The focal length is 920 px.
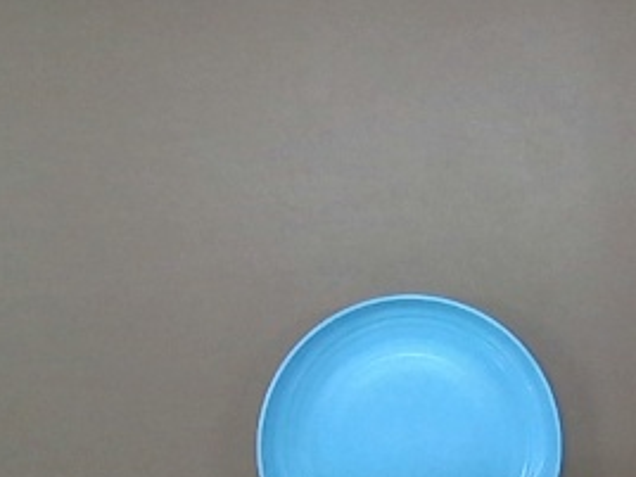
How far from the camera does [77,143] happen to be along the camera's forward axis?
65.8 cm

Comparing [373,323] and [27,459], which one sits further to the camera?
[27,459]

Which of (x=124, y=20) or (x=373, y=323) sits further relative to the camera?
(x=124, y=20)

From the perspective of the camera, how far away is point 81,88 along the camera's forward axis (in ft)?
2.16

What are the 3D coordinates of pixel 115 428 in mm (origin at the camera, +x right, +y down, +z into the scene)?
(-134, 129, 644)

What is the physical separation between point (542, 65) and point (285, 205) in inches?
7.84

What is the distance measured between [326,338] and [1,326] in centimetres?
22.4

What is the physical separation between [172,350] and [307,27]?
23.8 cm

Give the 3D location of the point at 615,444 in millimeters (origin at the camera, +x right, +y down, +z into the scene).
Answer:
(201, 140, 597)

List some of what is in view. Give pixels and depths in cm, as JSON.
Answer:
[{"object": "blue plate", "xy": [409, 449], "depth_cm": 61.0}]

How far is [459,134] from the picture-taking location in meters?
0.62

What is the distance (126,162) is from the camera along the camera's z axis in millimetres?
652

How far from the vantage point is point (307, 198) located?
2.080 feet

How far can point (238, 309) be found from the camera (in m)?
0.64

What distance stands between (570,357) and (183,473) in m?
0.27

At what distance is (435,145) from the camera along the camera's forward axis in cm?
62.4

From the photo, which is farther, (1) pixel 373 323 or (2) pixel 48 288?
(2) pixel 48 288

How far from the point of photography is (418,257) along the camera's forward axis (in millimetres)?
622
